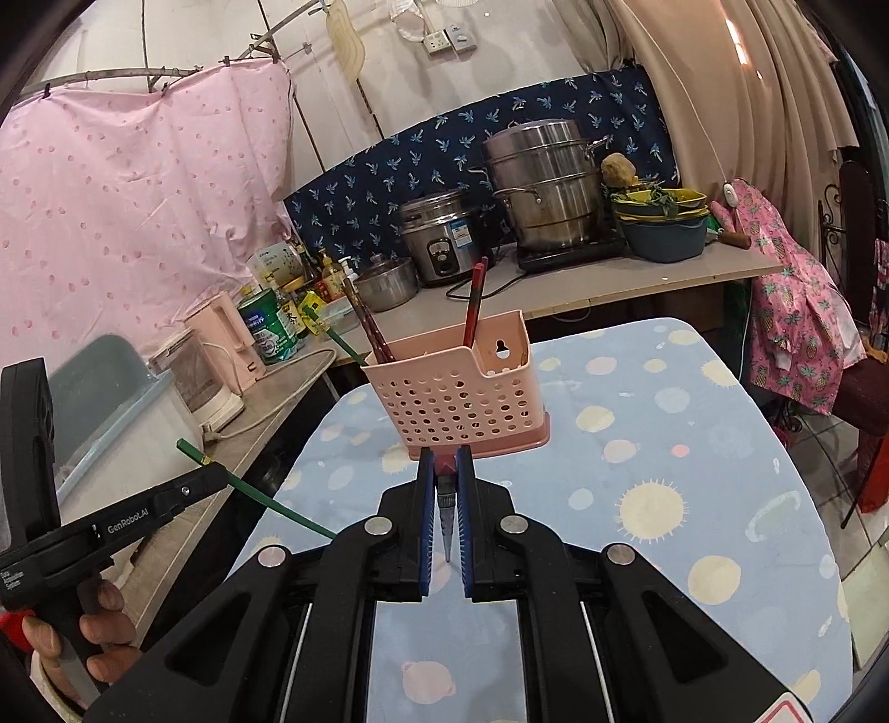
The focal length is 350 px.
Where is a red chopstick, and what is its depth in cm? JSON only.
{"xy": [479, 270], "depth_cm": 30.1}
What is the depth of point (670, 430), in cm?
31.7
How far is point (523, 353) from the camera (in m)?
0.388
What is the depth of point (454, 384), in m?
0.361
